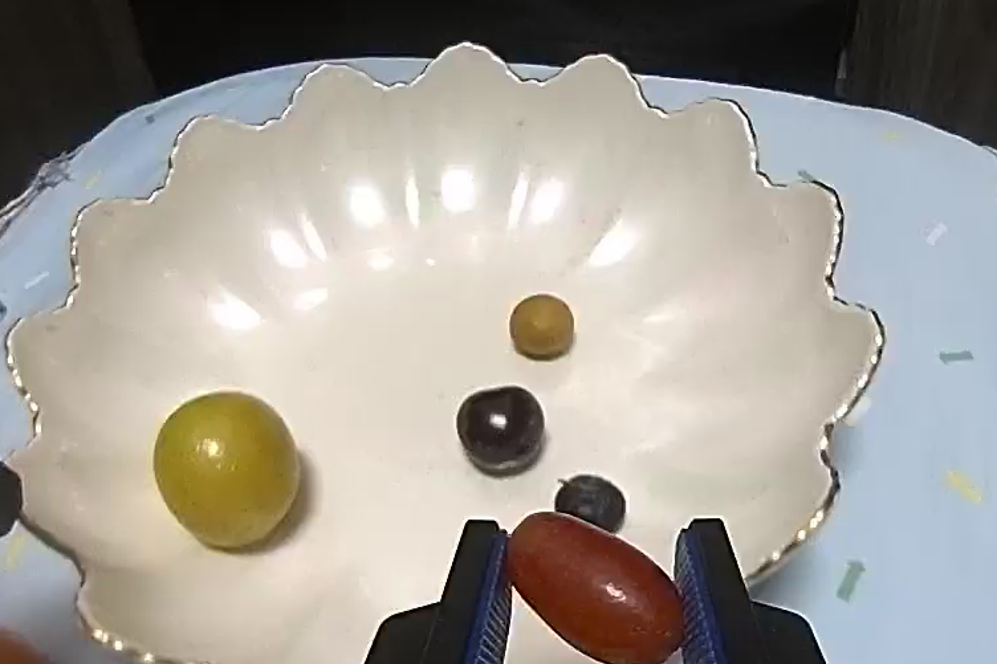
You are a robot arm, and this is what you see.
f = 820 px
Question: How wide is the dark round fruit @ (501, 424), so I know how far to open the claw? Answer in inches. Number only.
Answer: 1.1

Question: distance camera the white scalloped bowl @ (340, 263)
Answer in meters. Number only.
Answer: 0.330

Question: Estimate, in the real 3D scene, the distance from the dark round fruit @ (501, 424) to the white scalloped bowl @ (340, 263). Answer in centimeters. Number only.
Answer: 12.2

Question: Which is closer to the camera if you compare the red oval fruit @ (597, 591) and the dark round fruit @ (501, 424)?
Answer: red oval fruit

